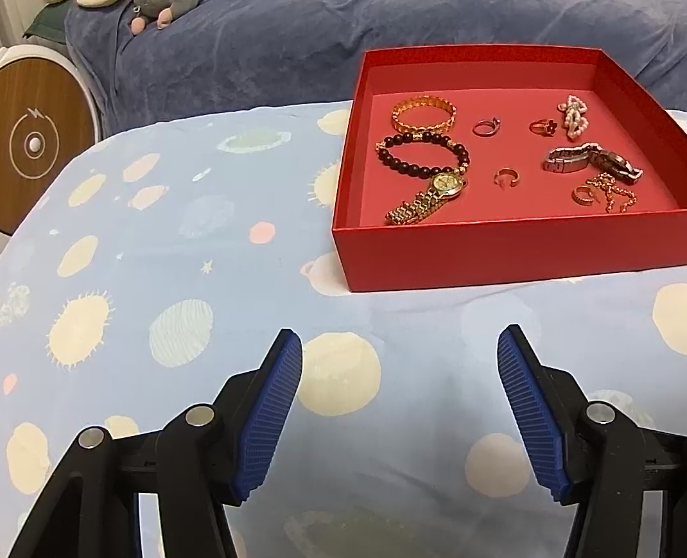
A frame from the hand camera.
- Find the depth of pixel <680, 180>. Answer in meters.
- ~0.202 m
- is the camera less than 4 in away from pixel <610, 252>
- no
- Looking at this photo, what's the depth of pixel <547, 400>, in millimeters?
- ~79 mm
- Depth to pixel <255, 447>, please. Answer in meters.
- ~0.083 m
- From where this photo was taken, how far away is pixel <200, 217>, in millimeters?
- ~295 mm
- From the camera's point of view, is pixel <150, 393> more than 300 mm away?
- no
